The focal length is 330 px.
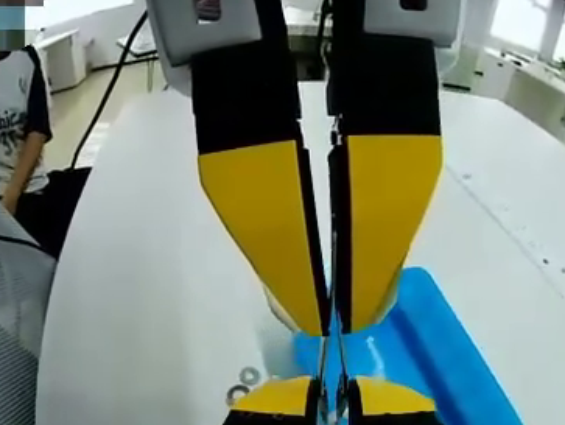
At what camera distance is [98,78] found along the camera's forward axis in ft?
11.90

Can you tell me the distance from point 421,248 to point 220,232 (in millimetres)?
228

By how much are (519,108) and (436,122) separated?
327.3cm

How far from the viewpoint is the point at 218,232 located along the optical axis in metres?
0.36

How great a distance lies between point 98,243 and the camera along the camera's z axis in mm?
342

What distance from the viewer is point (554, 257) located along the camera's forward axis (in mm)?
337

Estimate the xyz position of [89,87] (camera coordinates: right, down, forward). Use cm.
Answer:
(-243.6, -153.0, 336.2)

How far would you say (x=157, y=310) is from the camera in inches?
10.98

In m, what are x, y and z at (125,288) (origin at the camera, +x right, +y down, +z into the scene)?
(-0.159, 0.072, 0.296)

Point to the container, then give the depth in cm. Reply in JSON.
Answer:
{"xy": [444, 366], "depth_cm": 21.9}

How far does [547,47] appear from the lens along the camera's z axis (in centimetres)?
367.1

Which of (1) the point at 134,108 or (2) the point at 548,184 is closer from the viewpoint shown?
(2) the point at 548,184

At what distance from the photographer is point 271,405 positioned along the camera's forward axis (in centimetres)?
8.2

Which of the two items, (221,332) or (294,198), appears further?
(221,332)

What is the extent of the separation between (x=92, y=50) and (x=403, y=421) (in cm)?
501.0

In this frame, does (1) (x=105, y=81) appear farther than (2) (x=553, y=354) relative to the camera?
Yes

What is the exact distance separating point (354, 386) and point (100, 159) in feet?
1.76

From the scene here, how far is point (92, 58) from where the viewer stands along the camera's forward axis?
12.052 feet
